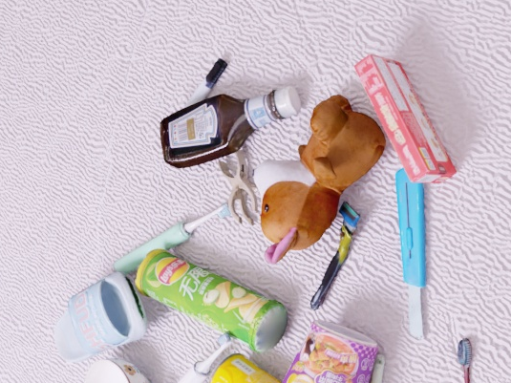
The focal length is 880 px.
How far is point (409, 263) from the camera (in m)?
1.014
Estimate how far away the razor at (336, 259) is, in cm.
108.4
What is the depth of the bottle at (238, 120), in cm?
114.2
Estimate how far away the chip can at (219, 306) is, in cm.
117.4
